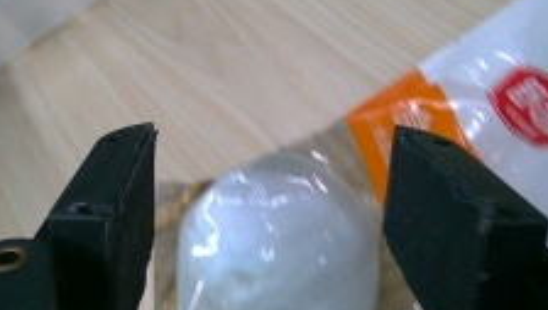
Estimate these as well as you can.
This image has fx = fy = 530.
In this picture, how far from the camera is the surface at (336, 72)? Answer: 27.7 cm
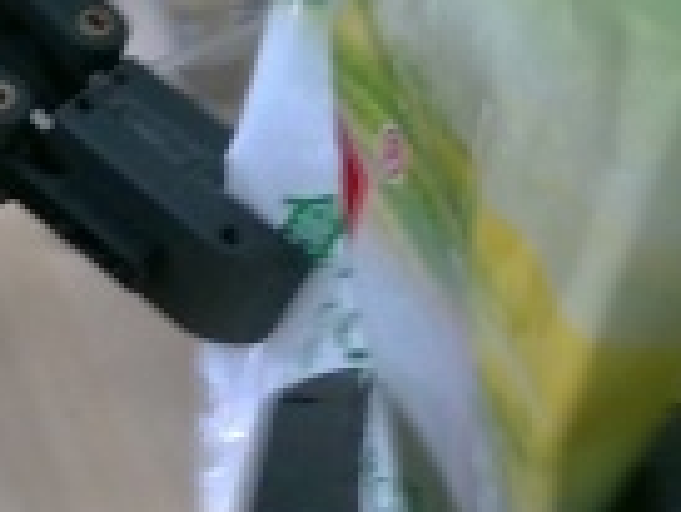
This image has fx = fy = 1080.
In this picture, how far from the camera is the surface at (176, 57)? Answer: 28.1 cm
